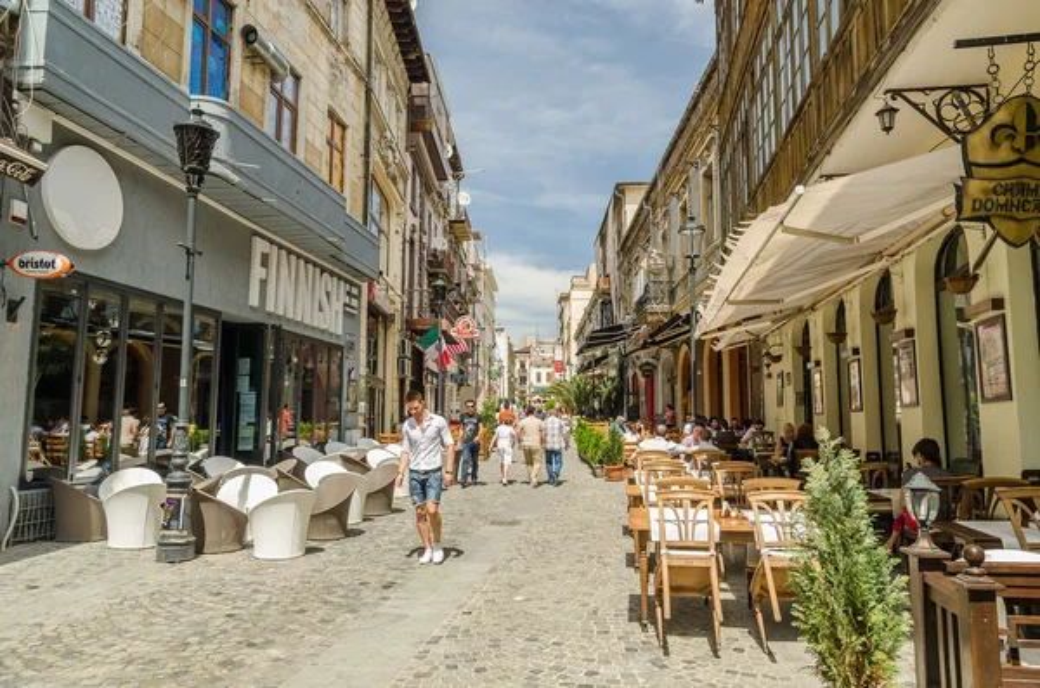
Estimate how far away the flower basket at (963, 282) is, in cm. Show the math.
Opposite edges: (943, 280), (977, 280)
Real size ≈ 34.3 cm
Size in pixels = 977 - 943 = 34 px
Focal length ≈ 730 px
Distance from the camera = focal length * real size / size in pixels = 730 * 34.3 / 34 = 736.4 cm
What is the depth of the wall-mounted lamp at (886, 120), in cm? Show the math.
Opposite edges: (896, 107), (881, 131)
Real size ≈ 28.6 cm
Size in pixels = sqrt((896 - 881)^2 + (131 - 107)^2) = 28 px
Distance from the camera = focal length * real size / size in pixels = 730 * 28.6 / 28 = 745.6 cm
